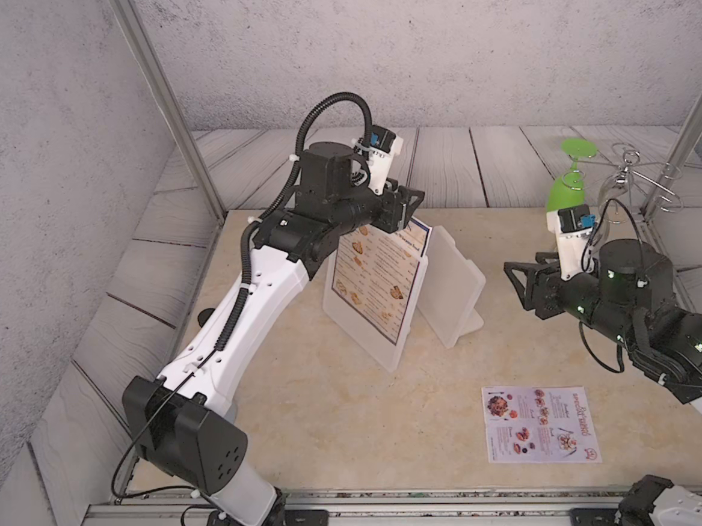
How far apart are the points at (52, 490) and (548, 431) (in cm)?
82.3
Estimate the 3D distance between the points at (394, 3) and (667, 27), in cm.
54.2
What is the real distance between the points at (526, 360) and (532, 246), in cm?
32.8
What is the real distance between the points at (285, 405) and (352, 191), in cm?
49.6
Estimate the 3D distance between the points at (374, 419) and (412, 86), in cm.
70.5
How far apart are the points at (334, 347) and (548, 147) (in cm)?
70.2
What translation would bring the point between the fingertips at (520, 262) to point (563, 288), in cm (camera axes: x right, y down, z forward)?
3.2, 2.9, -10.0
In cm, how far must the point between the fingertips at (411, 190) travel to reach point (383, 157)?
11.1
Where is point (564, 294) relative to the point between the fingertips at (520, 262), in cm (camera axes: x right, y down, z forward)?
3.2, 3.7, -10.0
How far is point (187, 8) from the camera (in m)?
0.875
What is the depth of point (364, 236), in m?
0.842
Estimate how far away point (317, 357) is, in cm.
96.2
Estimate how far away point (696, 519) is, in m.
0.579
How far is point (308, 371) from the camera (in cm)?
95.0
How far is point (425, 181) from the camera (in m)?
1.195
